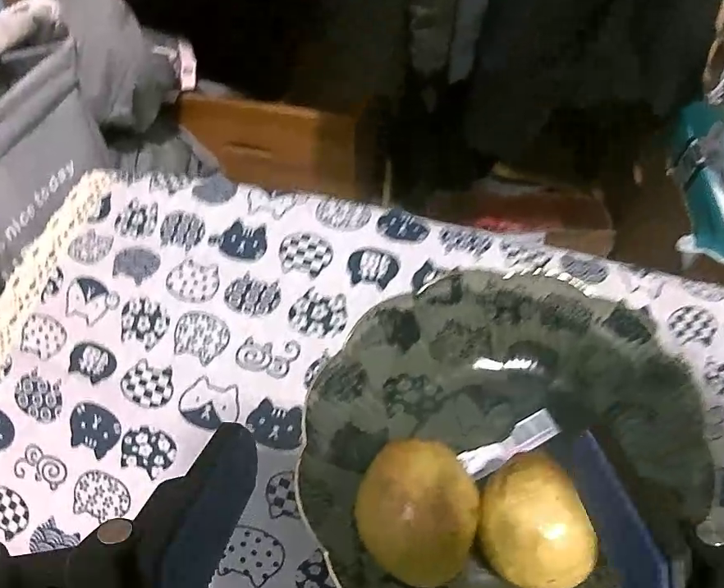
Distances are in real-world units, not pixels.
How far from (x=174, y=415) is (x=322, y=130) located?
557 mm

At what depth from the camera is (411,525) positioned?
222 millimetres

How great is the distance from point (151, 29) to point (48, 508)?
0.785 meters

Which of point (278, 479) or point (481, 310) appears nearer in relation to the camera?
point (278, 479)

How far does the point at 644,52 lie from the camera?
1.580 ft

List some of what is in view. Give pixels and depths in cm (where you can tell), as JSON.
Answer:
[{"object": "white barcode label", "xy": [510, 439], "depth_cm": 30.4}, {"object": "cat-print tablecloth", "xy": [153, 333], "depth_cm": 35.0}, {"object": "scalloped glass bowl", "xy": [654, 374]}]

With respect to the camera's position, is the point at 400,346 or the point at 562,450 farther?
the point at 400,346

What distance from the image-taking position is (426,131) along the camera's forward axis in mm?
736

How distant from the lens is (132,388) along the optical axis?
323 mm

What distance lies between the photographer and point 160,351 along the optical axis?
34.2 centimetres

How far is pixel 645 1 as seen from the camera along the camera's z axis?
0.442m

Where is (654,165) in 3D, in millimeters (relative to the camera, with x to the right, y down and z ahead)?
(399, -179, 593)

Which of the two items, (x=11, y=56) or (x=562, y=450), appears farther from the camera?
(x=11, y=56)

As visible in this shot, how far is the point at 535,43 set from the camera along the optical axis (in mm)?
440

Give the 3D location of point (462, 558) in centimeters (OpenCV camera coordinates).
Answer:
(4.9, 13.6, 22.9)

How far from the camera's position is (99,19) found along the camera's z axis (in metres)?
0.548

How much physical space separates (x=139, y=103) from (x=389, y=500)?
2.071 ft

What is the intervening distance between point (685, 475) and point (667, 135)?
0.500m
